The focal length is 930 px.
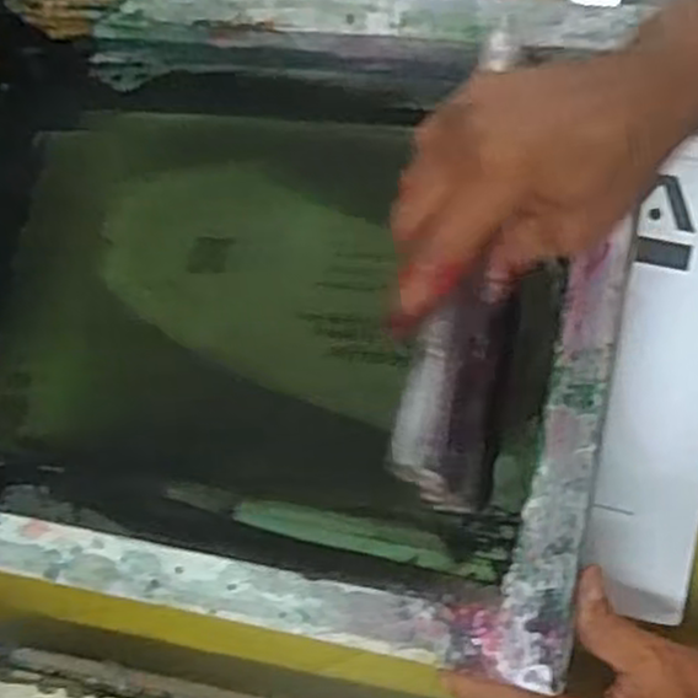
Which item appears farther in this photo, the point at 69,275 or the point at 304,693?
the point at 69,275

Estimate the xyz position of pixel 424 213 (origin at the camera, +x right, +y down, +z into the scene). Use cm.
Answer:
(3.3, -5.5, 38.6)

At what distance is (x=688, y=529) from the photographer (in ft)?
1.59

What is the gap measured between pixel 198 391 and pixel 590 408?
0.754ft

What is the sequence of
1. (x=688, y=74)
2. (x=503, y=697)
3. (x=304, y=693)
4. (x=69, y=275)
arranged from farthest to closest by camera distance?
(x=69, y=275), (x=304, y=693), (x=503, y=697), (x=688, y=74)

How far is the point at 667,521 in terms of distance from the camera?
0.49 meters

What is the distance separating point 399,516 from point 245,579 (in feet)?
0.27

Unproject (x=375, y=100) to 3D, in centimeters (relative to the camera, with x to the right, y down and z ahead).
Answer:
(2.0, -14.6, 57.0)

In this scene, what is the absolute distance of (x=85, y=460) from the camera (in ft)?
1.81

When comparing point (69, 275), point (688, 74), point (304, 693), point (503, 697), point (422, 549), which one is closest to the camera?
point (688, 74)

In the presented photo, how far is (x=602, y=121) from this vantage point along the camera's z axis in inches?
14.39

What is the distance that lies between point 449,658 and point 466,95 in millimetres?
244

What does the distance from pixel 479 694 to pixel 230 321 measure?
0.835 ft

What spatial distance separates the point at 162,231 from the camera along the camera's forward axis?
58.7 cm

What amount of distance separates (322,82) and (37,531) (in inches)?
11.87

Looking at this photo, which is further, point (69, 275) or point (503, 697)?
point (69, 275)

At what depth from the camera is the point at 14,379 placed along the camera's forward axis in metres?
0.59

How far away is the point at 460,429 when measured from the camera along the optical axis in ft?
1.36

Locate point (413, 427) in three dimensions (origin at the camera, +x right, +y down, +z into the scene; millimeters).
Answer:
(27, 32, 371)

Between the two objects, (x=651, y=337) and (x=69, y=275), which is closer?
(x=651, y=337)

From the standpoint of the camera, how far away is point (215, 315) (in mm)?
557

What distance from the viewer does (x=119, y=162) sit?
0.61 meters

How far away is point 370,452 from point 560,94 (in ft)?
0.70
